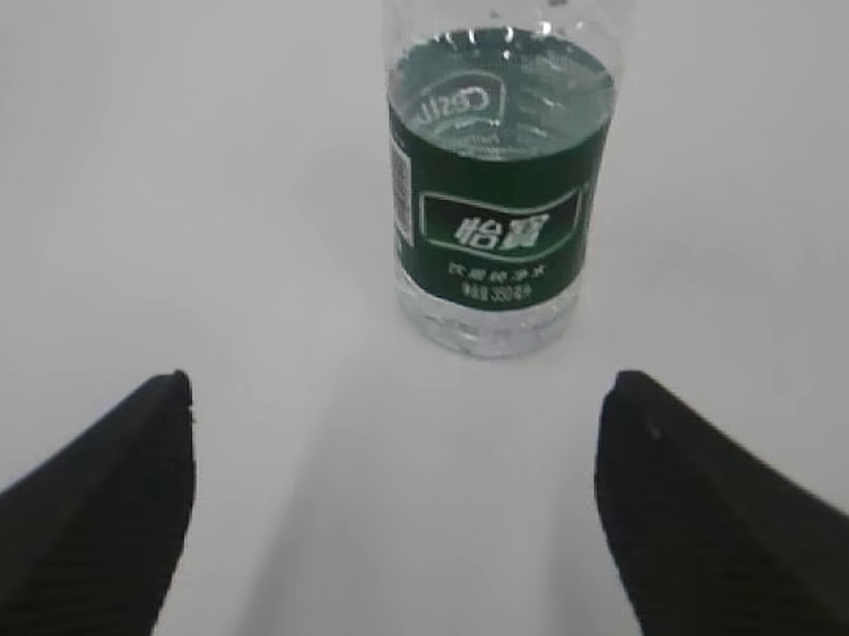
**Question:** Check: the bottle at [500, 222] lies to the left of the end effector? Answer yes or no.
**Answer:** No.

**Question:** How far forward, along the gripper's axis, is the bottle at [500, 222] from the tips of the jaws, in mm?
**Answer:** Still 76 mm.

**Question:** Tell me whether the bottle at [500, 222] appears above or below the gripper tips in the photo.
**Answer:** In the photo, the bottle at [500, 222] is above the gripper tips.

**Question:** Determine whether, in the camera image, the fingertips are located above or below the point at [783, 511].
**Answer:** In the camera image, the fingertips are above the point at [783, 511].

